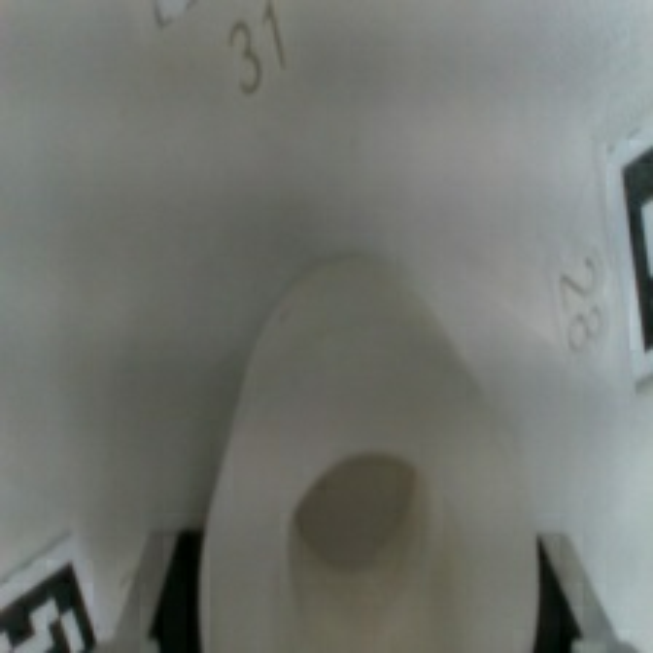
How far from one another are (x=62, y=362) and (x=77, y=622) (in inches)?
1.29

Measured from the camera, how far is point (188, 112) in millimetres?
91

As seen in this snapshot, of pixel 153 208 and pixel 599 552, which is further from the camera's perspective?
pixel 599 552

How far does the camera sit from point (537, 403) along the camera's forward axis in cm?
9.9

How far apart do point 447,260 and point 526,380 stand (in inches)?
0.88

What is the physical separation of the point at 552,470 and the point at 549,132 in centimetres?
4.2

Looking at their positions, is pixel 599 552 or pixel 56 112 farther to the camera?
pixel 599 552

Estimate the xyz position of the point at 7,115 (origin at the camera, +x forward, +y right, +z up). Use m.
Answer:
(0.087, -0.061, 0.022)

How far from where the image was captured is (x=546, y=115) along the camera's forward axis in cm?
10.1

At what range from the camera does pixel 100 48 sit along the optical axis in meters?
0.088

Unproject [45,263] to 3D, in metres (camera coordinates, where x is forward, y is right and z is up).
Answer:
(0.091, -0.056, 0.006)

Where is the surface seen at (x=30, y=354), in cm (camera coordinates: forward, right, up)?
(9.3, -6.0, -0.4)

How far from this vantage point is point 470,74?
0.098 metres

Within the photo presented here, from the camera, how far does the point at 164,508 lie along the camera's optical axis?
0.100m

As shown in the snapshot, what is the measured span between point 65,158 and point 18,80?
1.1 centimetres

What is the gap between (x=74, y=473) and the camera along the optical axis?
0.097m

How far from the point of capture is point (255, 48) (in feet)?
0.301

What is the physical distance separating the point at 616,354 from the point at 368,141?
0.066 metres

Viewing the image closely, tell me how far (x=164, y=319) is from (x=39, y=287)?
0.94 inches

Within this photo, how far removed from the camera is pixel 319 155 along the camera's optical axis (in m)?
0.095
